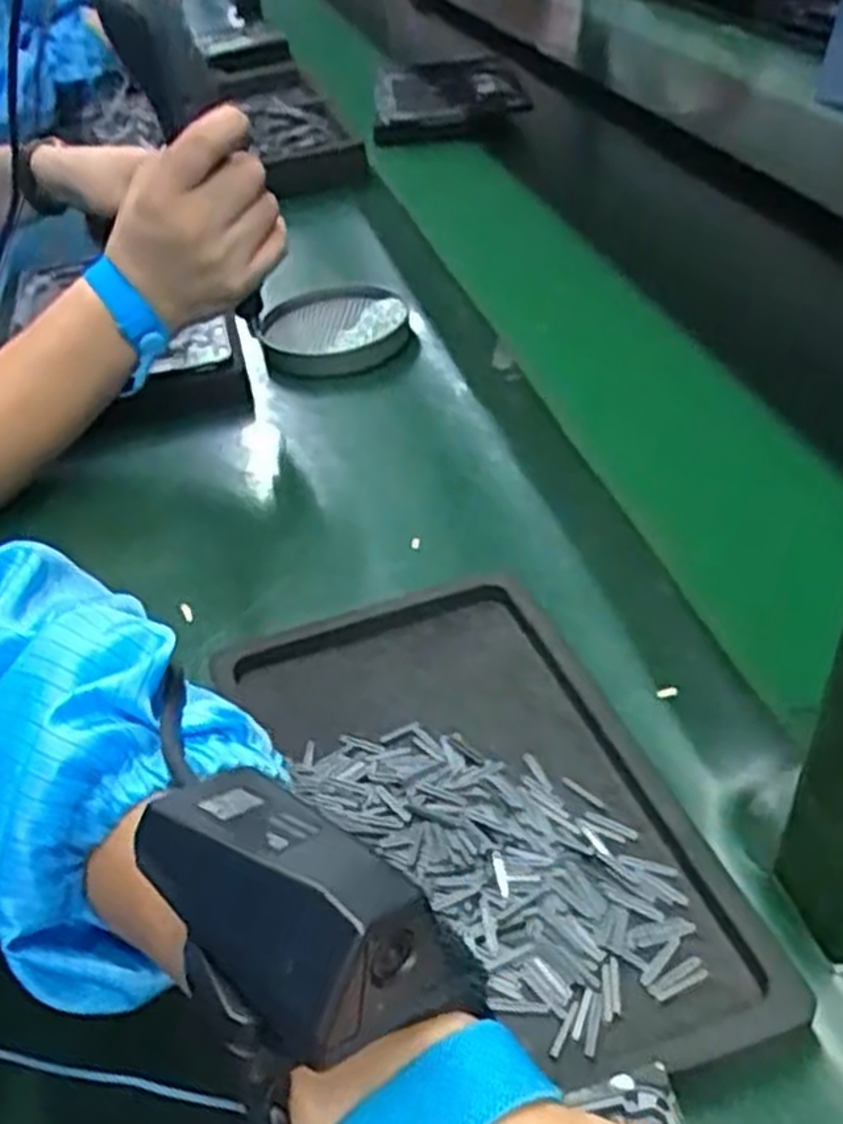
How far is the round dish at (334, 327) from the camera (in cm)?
73.8
